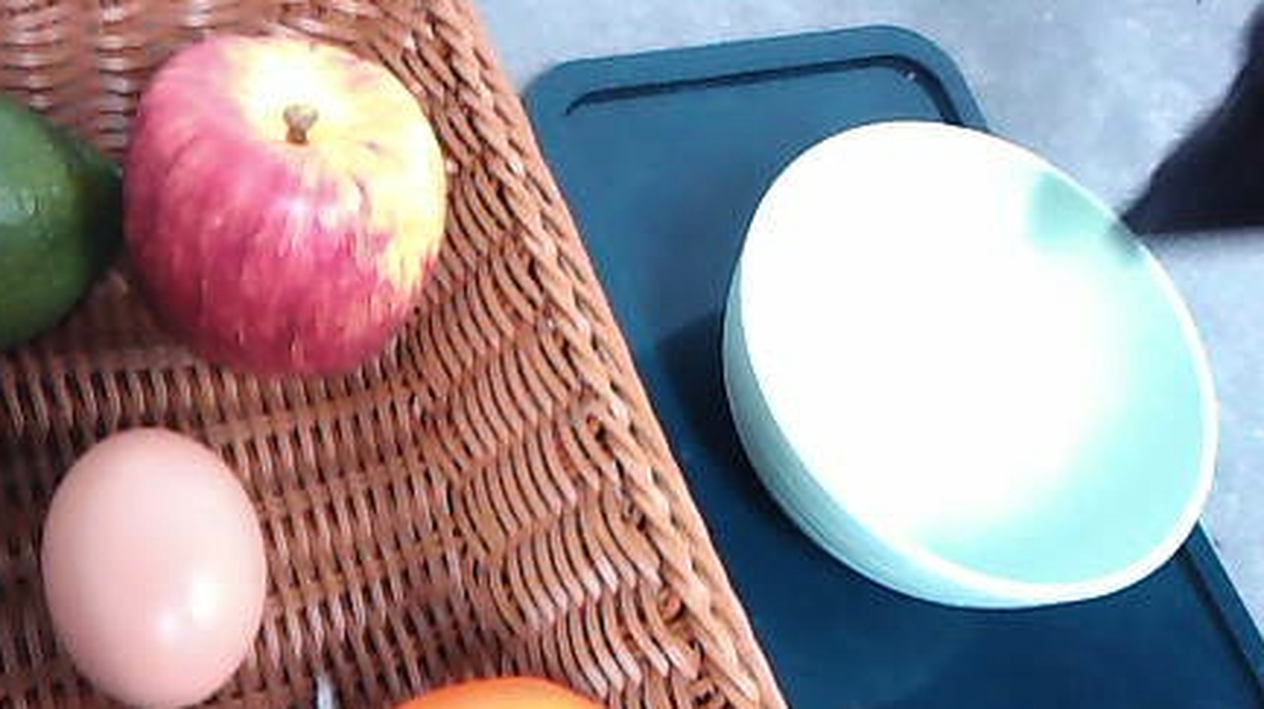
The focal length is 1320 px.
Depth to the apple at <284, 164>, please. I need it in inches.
10.8 inches

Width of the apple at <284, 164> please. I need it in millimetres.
68 millimetres

